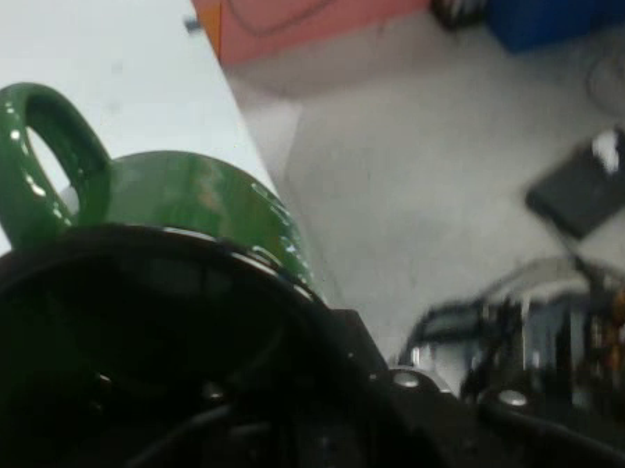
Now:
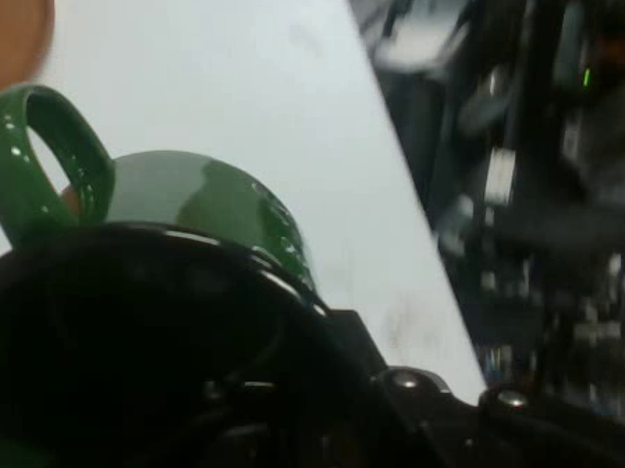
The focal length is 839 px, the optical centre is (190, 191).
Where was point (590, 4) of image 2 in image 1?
[599, 386]
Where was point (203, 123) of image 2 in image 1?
out of view
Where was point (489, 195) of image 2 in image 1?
out of view
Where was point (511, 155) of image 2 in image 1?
out of view
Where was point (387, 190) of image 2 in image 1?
out of view
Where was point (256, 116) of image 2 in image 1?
out of view
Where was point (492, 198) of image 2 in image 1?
out of view
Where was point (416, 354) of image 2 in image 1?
out of view
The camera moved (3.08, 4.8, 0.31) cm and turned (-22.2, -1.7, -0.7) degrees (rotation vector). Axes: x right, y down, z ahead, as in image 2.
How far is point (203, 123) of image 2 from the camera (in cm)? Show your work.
Same point in image 1: out of view, so can't triangulate
Estimated depth ≈ 50.9 cm
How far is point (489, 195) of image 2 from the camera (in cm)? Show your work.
Same point in image 1: out of view, so can't triangulate
Estimated depth ≈ 75.1 cm
